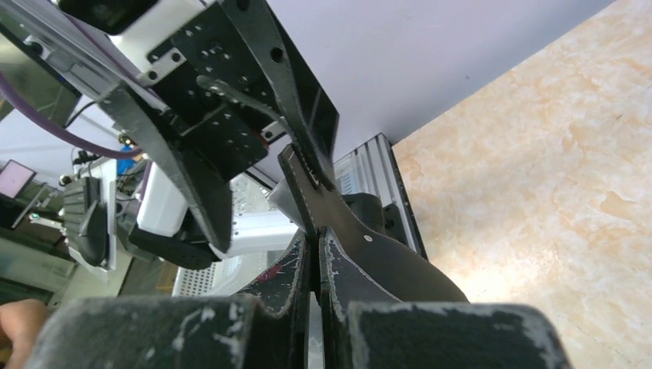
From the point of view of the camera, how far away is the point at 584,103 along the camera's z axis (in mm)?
485

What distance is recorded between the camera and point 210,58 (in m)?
0.20

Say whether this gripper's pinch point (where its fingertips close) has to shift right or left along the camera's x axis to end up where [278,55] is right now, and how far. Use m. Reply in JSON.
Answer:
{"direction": "left", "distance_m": 0.023}

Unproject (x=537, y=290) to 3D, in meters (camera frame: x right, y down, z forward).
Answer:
(0.259, 0.128, 0.405)

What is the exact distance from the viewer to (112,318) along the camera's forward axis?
0.105 feet

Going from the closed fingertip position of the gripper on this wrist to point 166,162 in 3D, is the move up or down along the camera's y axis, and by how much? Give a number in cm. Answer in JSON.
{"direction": "up", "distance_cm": 3.5}

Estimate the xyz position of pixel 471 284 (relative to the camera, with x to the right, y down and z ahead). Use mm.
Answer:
(203, 137, 461)

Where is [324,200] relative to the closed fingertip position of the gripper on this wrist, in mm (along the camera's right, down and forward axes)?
(3, -14, 14)

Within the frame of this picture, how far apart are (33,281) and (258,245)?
16.908 ft

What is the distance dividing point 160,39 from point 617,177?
515mm

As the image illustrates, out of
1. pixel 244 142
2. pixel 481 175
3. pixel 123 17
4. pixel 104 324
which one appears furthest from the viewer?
pixel 481 175

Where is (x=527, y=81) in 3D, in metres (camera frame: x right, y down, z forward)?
(0.350, -0.184, 0.574)

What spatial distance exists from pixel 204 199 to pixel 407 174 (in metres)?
0.51

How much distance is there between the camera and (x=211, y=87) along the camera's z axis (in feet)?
0.69

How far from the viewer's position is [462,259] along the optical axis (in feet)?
1.60

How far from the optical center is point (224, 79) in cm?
21.1

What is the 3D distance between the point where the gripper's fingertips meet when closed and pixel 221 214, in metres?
0.09

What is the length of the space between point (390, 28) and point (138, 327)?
66.8 cm

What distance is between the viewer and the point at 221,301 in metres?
0.03

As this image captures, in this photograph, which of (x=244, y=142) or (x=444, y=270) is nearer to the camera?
(x=244, y=142)

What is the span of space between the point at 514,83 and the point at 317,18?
37.2 centimetres

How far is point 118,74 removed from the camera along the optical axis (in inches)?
24.08

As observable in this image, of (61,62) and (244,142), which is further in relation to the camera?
(61,62)

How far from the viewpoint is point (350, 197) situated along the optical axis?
497 mm

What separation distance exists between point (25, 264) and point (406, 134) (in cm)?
523.4

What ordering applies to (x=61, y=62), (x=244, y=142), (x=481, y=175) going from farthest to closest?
1. (x=61, y=62)
2. (x=481, y=175)
3. (x=244, y=142)

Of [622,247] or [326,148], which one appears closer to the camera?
[326,148]
